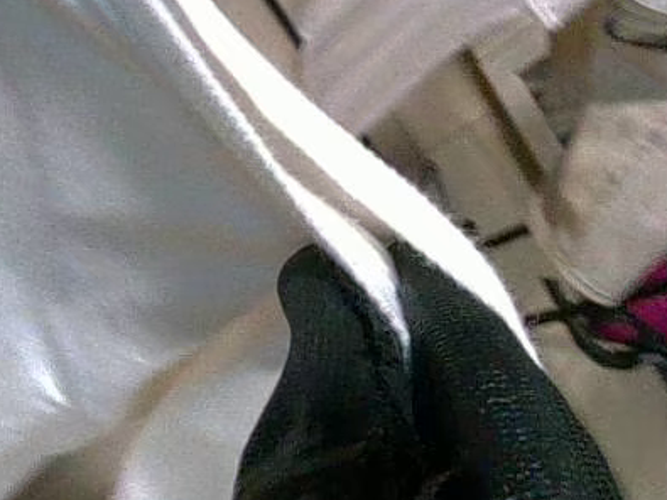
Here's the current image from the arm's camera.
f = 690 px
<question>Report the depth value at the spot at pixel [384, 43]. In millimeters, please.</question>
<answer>approximately 1013 mm</answer>
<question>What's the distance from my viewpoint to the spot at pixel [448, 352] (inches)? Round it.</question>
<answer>approximately 3 in</answer>
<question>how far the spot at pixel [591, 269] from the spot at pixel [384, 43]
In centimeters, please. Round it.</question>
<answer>approximately 45 cm</answer>
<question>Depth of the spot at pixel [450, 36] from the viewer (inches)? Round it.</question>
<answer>approximately 35 in</answer>
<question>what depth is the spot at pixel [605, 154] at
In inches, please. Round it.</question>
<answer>approximately 33 in</answer>
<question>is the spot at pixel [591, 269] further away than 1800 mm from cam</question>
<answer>no</answer>
